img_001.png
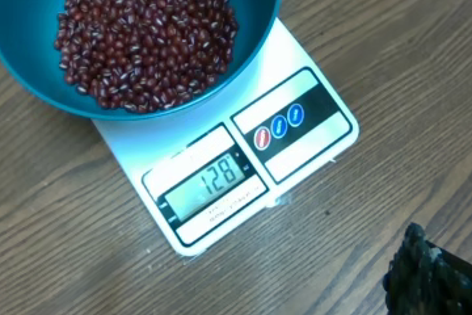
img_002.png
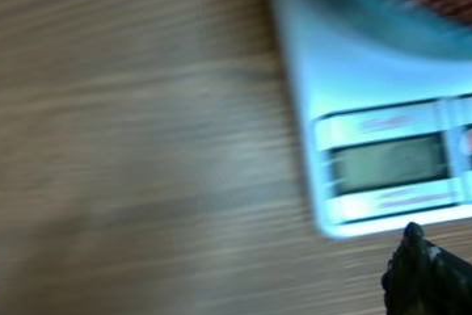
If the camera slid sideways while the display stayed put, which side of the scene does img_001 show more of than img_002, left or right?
right
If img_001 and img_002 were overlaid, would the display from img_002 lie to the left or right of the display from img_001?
right
